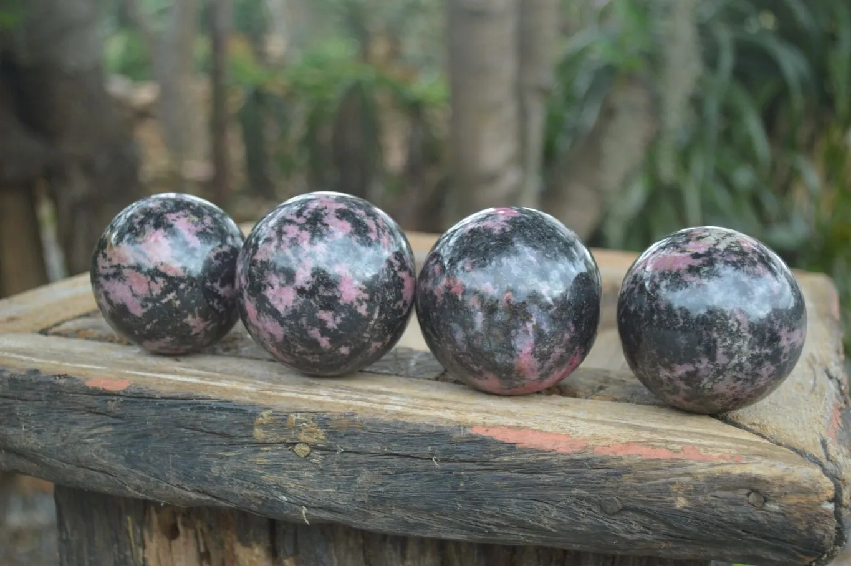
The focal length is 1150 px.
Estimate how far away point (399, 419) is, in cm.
39.5
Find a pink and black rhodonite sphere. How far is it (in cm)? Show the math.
Pixel: (711, 320)
Edge pixels: (626, 277), (797, 361)
Size in the image = √((797 - 626)² + (361 - 277)²) = 191 px
Real size ≈ 6.5 cm
Depth = focal length × real size / size in the image = 1150 × 6.5 / 191 = 39.1 cm
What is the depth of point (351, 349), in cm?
41.9
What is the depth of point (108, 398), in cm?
42.3
